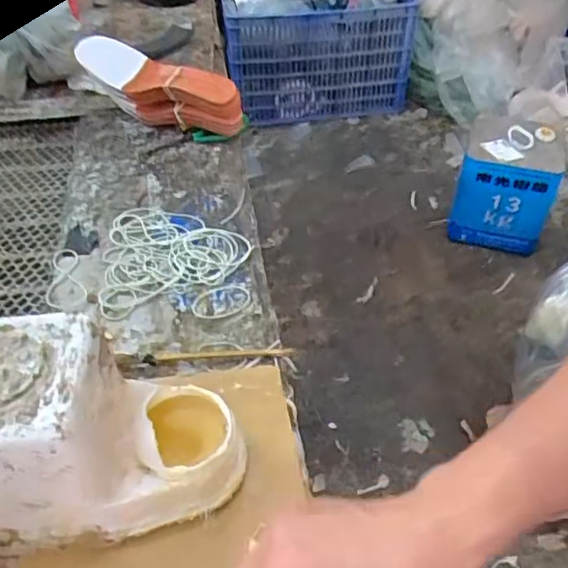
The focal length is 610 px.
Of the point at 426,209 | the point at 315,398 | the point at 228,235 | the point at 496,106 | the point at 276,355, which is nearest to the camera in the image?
the point at 276,355

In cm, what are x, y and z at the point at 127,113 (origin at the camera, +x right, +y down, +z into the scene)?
(-22.8, -24.8, 88.2)

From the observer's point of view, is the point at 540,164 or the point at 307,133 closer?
the point at 540,164

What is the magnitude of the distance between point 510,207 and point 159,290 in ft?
4.286

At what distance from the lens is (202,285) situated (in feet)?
2.194

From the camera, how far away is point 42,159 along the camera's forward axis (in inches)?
33.89

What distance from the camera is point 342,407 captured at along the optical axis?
139.4 centimetres

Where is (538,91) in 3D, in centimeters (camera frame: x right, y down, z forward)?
(89.0, -67.6, 212.0)

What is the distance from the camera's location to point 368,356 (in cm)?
151.3

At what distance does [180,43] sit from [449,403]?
0.978 meters

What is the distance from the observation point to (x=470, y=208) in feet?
5.588

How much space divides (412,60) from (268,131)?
550 millimetres

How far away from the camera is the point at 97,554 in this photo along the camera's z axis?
39.6 cm

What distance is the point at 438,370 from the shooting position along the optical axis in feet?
4.953

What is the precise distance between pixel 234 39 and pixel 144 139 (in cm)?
116.2

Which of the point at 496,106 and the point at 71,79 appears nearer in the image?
the point at 71,79

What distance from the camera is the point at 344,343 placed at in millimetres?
1515

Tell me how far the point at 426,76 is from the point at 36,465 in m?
2.199

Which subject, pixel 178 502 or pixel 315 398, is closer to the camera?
pixel 178 502

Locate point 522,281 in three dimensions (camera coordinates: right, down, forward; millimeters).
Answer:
(682, -6, 1733)

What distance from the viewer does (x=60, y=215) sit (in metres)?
0.759

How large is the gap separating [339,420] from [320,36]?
49.57 inches

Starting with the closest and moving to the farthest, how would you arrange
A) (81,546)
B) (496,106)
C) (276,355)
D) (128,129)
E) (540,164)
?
(81,546) < (276,355) < (128,129) < (540,164) < (496,106)
